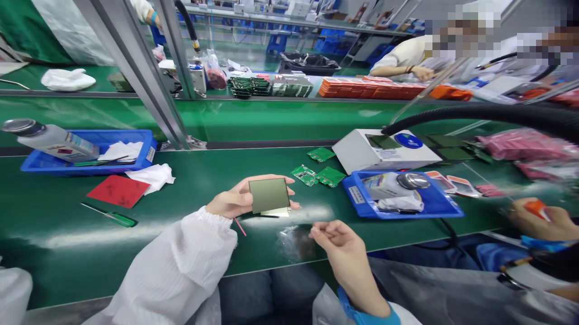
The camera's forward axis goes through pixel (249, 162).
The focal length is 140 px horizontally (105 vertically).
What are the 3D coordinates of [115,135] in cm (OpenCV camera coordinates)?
(-33.8, -9.0, 36.5)

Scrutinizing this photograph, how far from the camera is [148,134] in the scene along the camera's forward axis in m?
0.345

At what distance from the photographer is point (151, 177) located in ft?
1.072

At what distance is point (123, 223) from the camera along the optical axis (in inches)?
10.70

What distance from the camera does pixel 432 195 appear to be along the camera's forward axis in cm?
35.7

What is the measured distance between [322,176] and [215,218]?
304 mm

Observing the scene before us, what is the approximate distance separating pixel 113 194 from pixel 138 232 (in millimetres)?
120

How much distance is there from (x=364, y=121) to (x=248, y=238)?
65.66 inches

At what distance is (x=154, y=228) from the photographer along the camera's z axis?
0.285m

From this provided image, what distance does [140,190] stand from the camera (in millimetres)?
320

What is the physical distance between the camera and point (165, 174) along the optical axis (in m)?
0.328

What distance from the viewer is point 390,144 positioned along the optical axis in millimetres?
346

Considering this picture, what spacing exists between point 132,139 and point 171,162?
0.461ft

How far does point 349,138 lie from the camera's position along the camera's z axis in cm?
37.7

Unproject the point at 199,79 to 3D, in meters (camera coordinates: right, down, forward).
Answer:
(-0.186, -0.418, 0.545)

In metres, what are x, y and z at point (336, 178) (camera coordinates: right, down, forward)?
(0.229, 0.055, 0.380)

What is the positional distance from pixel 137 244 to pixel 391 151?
0.573 meters
